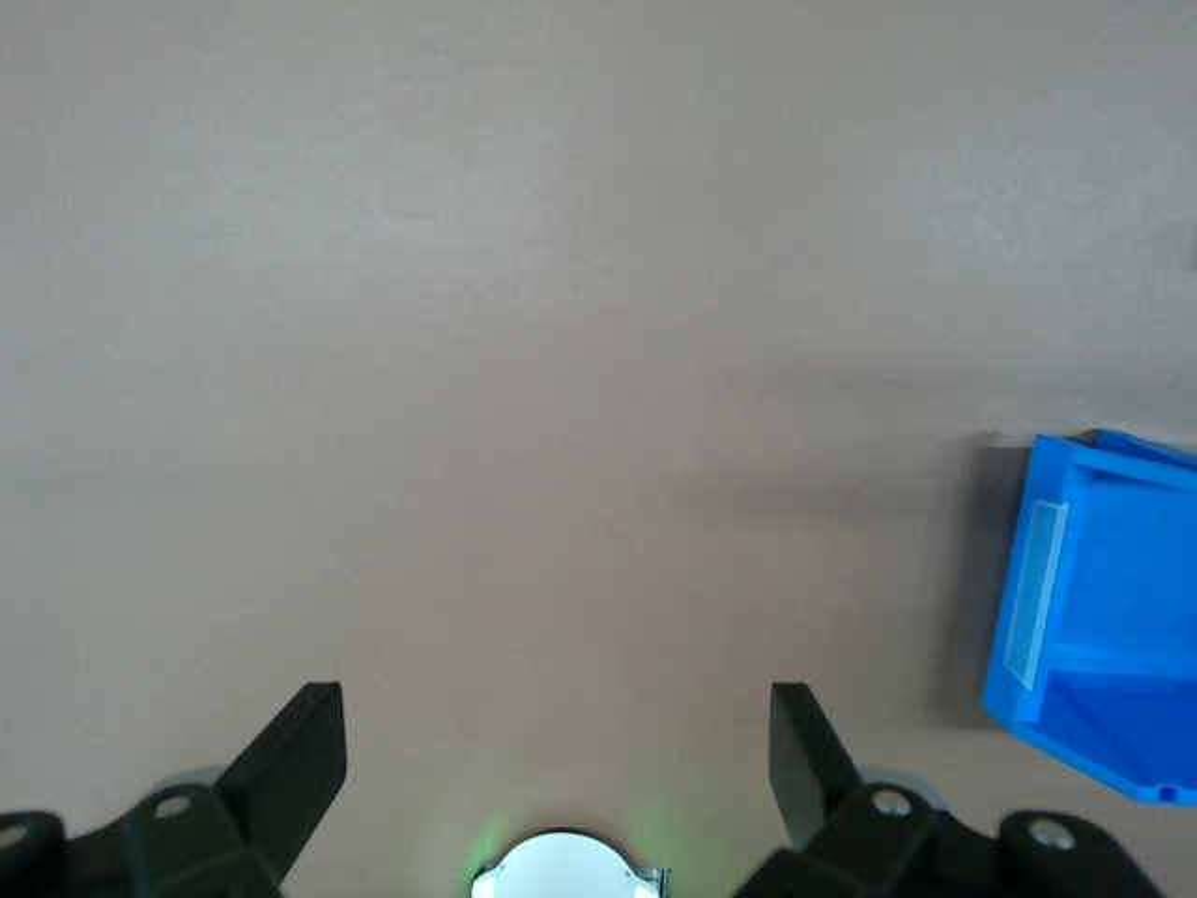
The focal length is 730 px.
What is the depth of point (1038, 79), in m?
0.534
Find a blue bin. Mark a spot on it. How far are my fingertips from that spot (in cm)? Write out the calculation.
Where the fingertips would meet: at (558, 731), depth ~ 16.4 cm
Blue bin: at (1091, 681), depth ~ 63.2 cm
Forward = object depth - fingertip depth = 63.2 - 16.4 = 46.8 cm
Right of the fingertips ~ 44.0 cm
Down from the fingertips ~ 13.6 cm
Distance = sqrt(forward**2 + right**2 + down**2) = sqrt(46.8**2 + 44.0**2 + 13.6**2) = 65.7 cm
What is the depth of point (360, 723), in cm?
70.4
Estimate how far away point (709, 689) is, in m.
0.672
